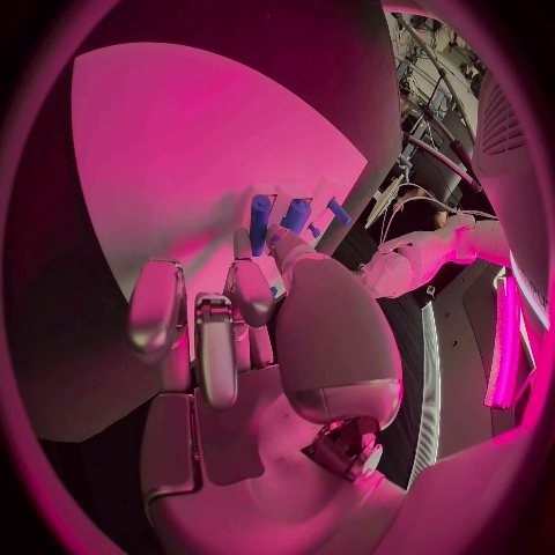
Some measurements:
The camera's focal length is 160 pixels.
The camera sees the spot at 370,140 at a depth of 20.8 centimetres.
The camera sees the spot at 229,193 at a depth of 11.0 centimetres.
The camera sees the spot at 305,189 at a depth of 17.7 centimetres.
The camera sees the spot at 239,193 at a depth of 11.7 centimetres.
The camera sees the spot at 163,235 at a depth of 9.0 centimetres.
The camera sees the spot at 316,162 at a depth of 15.5 centimetres.
